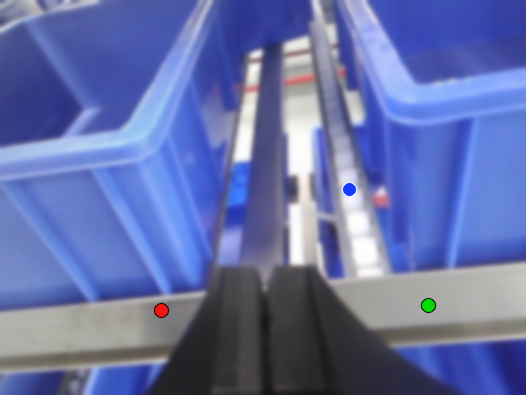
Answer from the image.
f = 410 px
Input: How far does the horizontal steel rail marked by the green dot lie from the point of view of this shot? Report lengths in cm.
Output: about 32.1 centimetres
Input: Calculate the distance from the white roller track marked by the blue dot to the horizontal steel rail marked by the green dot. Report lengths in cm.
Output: about 15.1 centimetres
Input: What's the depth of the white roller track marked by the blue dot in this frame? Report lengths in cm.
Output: about 43.7 centimetres
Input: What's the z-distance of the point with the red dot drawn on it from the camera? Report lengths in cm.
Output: about 33.0 centimetres
